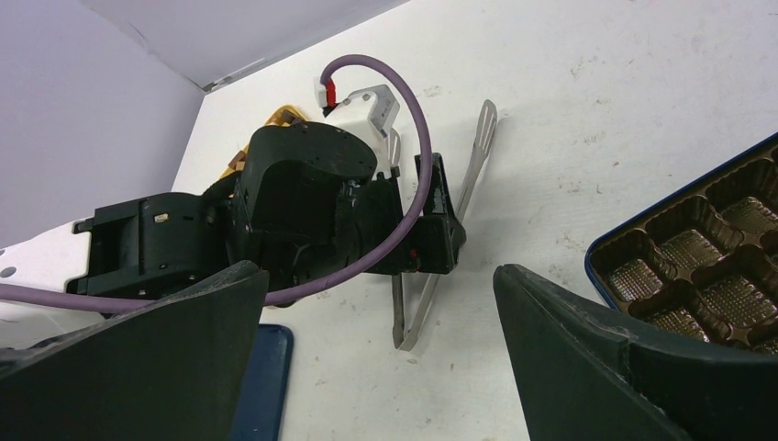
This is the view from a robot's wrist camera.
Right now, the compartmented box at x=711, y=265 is 9.6 inches from the gripper tips.
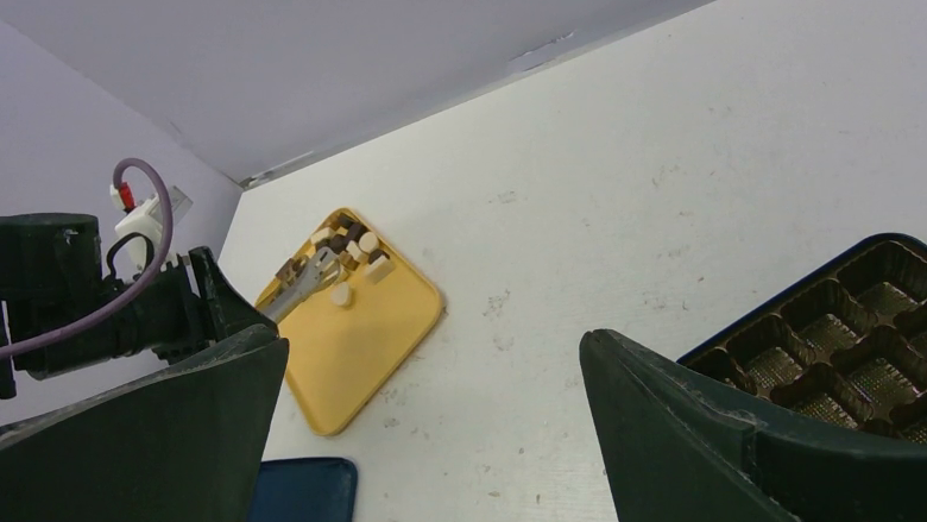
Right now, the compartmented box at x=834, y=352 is 12.9 inches from the gripper tips.
